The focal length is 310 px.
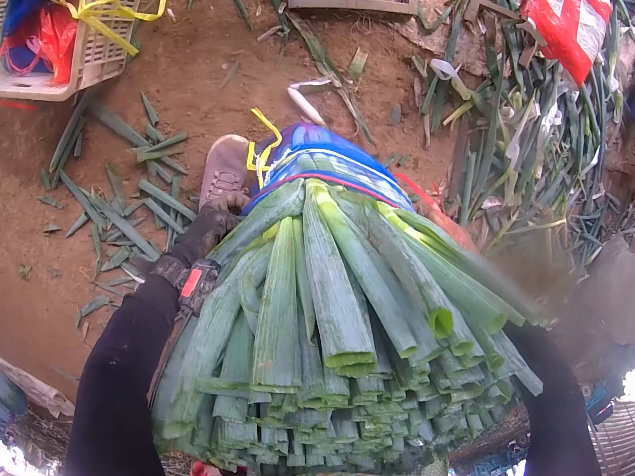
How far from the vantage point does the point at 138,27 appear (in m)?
0.503

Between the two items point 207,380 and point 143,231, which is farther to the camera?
point 143,231

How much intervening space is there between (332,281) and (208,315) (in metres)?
0.147

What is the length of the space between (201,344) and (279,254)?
0.115 meters

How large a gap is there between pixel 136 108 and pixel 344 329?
0.745 metres

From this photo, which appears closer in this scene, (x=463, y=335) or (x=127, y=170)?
(x=463, y=335)

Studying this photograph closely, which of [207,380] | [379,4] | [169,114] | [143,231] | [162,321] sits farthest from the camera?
[143,231]

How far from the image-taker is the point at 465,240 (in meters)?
0.385

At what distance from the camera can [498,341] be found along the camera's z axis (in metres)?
0.267

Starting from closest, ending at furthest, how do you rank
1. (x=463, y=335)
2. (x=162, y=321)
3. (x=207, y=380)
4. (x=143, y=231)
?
(x=463, y=335), (x=207, y=380), (x=162, y=321), (x=143, y=231)

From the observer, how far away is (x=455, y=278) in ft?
0.777

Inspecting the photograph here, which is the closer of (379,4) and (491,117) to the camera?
(379,4)

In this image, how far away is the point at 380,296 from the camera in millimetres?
211

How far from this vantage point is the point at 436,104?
0.716 metres

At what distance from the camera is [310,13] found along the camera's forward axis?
55.7 cm

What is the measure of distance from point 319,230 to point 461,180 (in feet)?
2.485

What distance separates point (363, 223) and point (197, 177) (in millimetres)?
603

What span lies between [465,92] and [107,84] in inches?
36.53

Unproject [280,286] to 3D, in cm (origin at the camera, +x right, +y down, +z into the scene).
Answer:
(-3.2, 4.3, 26.6)

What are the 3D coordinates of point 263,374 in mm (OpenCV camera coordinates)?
(-38, 99, 204)

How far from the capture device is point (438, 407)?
0.847 feet

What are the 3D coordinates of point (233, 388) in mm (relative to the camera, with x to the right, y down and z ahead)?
(-70, 130, 234)

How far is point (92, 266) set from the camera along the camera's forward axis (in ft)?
2.756
